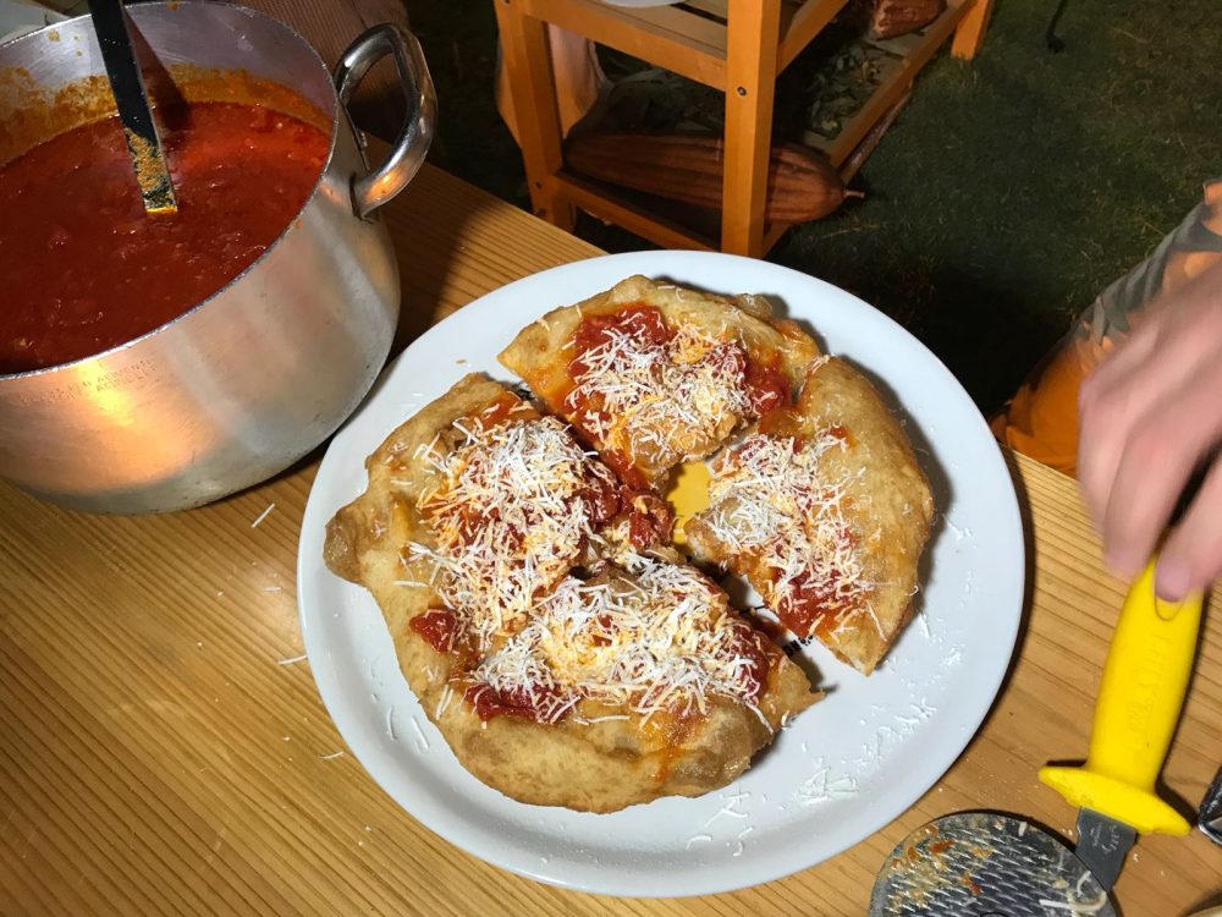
the white ceramic plate located at <820, 746>, width
Use inches. Answer: About 12.0 inches
